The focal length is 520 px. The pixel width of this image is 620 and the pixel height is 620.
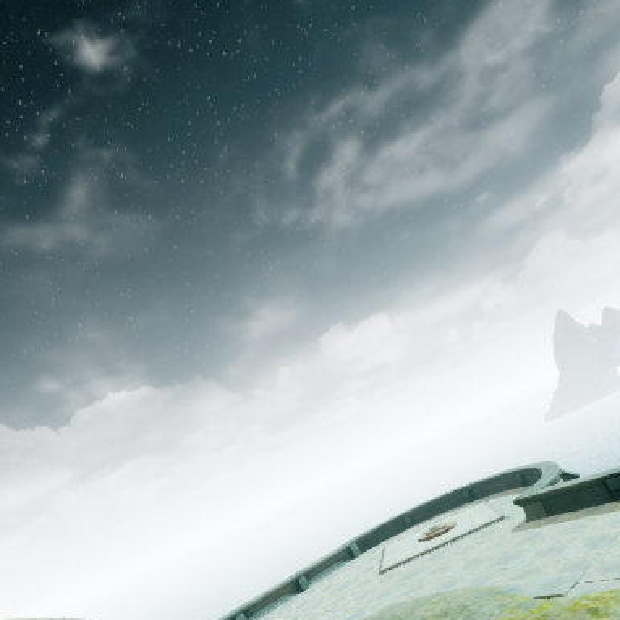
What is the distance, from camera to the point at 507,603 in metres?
10.0

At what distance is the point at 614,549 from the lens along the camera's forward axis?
11.6 m

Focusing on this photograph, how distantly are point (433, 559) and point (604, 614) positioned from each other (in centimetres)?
1181

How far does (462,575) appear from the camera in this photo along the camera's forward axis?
49.0 ft

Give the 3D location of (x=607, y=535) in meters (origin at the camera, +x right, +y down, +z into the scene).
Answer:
(7.93, 6.05, 12.75)

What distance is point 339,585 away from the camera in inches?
845

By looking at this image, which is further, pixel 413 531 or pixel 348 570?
pixel 413 531

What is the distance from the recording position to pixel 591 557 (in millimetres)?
11725

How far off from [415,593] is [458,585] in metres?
1.80

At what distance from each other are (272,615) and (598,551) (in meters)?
15.2

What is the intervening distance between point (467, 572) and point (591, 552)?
14.0 feet

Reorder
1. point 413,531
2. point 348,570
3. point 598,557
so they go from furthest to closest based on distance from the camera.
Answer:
point 413,531, point 348,570, point 598,557

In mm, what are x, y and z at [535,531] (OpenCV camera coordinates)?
(7488, 7462, 16010)

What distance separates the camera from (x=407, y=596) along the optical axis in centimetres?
1533

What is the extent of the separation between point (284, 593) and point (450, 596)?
14036mm

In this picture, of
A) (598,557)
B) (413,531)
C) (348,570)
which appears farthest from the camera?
(413,531)

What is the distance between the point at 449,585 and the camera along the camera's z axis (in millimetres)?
14555

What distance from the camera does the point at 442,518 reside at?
2587 cm

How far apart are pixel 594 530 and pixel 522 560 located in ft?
7.18

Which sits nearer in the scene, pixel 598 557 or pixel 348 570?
pixel 598 557

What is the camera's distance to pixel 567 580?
10621 millimetres

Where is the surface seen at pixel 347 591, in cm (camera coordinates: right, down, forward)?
(155, 1167, 1959)
